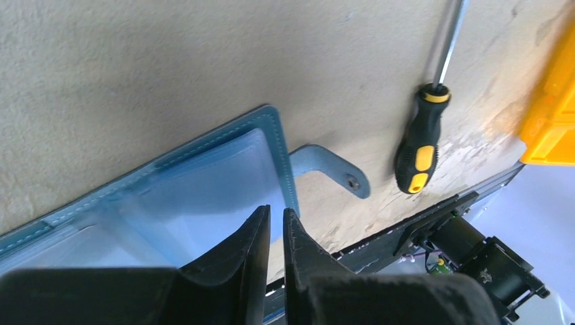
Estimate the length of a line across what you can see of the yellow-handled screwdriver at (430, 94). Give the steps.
Actual size ≈ 2.1 cm
Endpoints: (417, 92), (449, 99)
Apparent size = sqrt((449 - 417)^2 + (99 - 92)^2) = 33 px
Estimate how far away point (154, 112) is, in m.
0.107
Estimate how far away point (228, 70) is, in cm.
11.2
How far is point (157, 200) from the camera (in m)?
0.127
